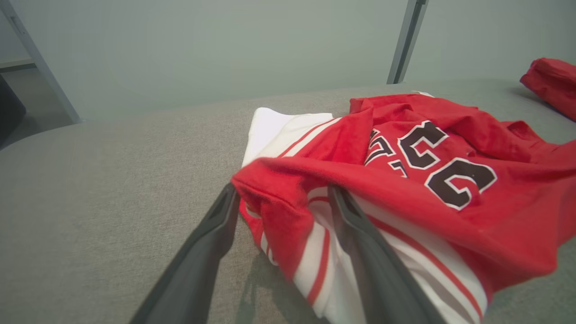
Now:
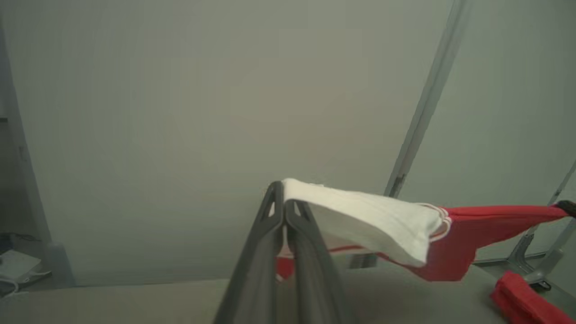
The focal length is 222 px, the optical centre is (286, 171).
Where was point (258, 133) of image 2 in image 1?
out of view
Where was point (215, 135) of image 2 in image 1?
out of view
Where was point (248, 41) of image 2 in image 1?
out of view
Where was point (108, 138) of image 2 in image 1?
out of view
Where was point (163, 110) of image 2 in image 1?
out of view
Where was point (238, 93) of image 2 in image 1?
out of view
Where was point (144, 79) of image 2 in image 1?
out of view
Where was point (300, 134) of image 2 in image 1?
out of view
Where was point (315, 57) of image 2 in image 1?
out of view
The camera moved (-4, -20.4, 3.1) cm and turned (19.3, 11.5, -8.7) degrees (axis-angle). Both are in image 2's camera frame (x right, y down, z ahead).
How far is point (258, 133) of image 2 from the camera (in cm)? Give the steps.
Same point in image 1: out of view, so can't triangulate
Depth ≈ 41.8 cm
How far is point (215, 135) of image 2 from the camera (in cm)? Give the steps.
Same point in image 1: out of view, so can't triangulate
Depth ≈ 40.1 cm
